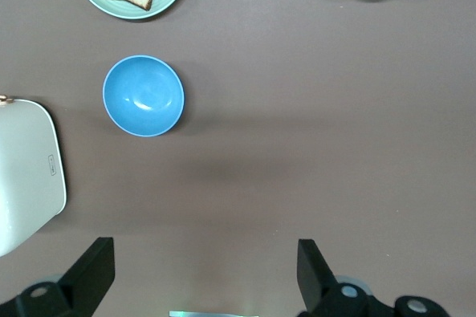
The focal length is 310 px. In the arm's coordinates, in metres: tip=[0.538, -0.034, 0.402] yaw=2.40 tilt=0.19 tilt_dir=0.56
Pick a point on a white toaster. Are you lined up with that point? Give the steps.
White toaster: at (17, 186)
Going straight down, the gripper lands at: (232, 101)
Error right in the image ≈ -0.321 m
Error up in the image ≈ -0.098 m
Image right, in the arm's axes = (cos(yaw), sin(yaw)) = (cos(2.40), sin(2.40)) = (-0.737, 0.675)
Image up, in the arm's axes = (-sin(yaw), cos(yaw)) = (-0.675, -0.737)
Move = error right * image right + error up * image up = -0.321 * (-0.737, 0.675) + (-0.098) * (-0.675, -0.737) = (0.303, -0.144) m
Target = tip + move = (0.538, -0.034) + (0.303, -0.144) = (0.841, -0.178) m
Length of the move = sqrt(0.303^2 + (-0.144)^2) = 0.335 m
Lined up (within 0.02 m)? 0.335 >= 0.02, so no
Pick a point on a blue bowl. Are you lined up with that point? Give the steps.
Blue bowl: at (143, 90)
Going straight down, the gripper lands at: (232, 101)
Error right in the image ≈ -0.159 m
Error up in the image ≈ 0.024 m
Image right, in the arm's axes = (cos(yaw), sin(yaw)) = (cos(2.40), sin(2.40)) = (-0.737, 0.675)
Image up, in the arm's axes = (-sin(yaw), cos(yaw)) = (-0.675, -0.737)
Move = error right * image right + error up * image up = -0.159 * (-0.737, 0.675) + 0.024 * (-0.675, -0.737) = (0.101, -0.125) m
Target = tip + move = (0.538, -0.034) + (0.101, -0.125) = (0.639, -0.159) m
Length of the move = sqrt(0.101^2 + (-0.125)^2) = 0.161 m
Lined up (within 0.02 m)? 0.161 >= 0.02, so no
